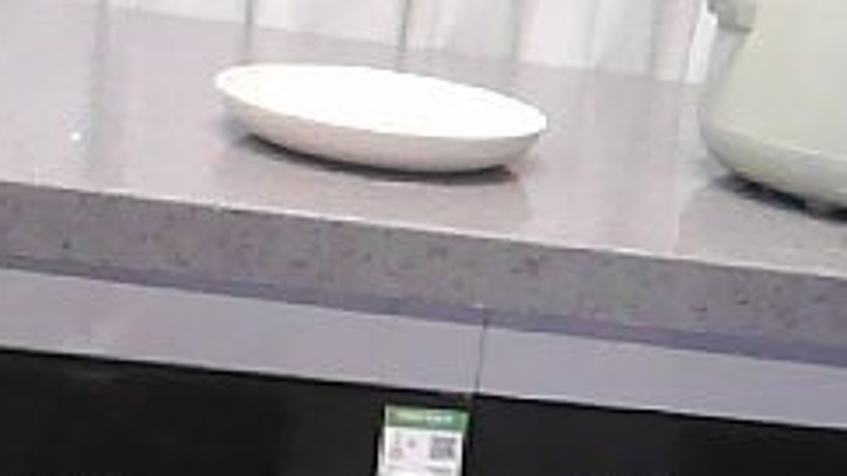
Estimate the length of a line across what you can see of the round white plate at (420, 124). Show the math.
Physical size: about 17.6 cm
Opposite edges: (223, 91), (530, 143)
Size in pixels = sqrt((530 - 223)^2 + (143 - 91)^2) = 311 px
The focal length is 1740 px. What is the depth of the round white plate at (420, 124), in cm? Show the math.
Depth = focal length * physical size / size in pixels = 1740 * 17.6 / 311 = 98.5 cm
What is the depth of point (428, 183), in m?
0.966
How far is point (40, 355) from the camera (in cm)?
89.2
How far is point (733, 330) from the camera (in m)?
0.906
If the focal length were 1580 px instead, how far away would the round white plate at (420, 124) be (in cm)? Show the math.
Depth = focal length * physical size / size in pixels = 1580 * 17.6 / 311 = 89.4 cm
